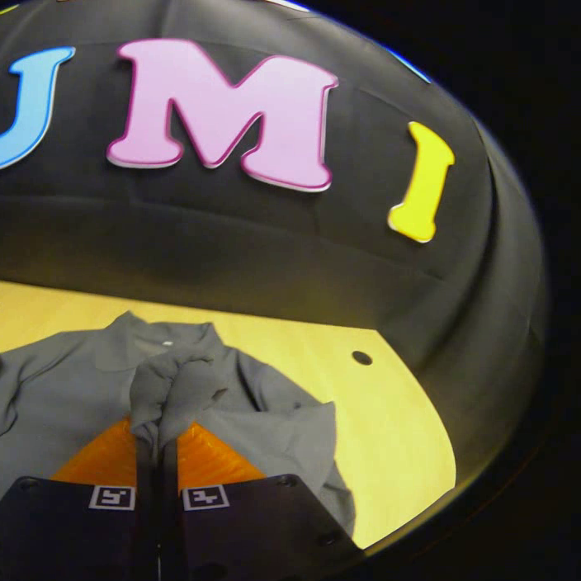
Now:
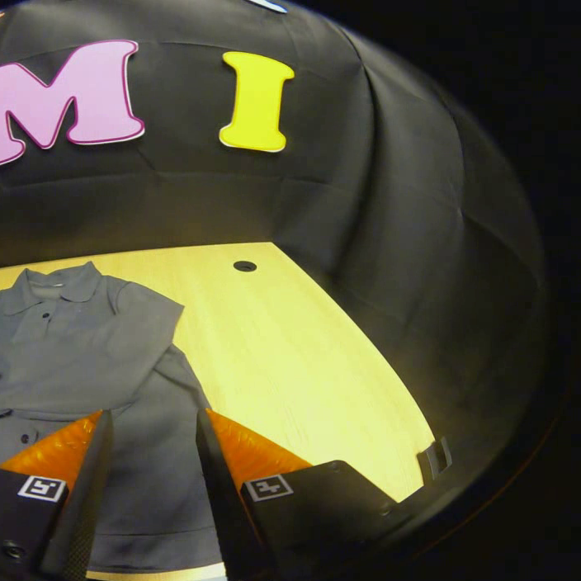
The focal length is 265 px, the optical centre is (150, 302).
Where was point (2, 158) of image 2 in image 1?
[146, 160]
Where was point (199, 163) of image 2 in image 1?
[360, 239]
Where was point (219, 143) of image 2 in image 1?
[386, 222]
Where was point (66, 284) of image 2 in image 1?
[177, 344]
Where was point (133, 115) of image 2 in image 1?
[322, 163]
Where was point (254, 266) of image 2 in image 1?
[370, 359]
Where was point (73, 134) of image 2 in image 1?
[249, 159]
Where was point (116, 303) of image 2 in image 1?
[260, 392]
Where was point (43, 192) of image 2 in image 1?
[182, 220]
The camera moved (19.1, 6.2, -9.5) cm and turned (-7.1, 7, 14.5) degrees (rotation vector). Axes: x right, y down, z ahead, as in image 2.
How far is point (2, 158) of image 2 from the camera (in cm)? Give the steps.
In image 1: (146, 160)
Lens distortion: too large to triangulate
Depth by eye ~ 41.5 cm
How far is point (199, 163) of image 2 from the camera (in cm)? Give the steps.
In image 1: (360, 239)
Lens distortion: too large to triangulate
Depth by eye ~ 48.9 cm
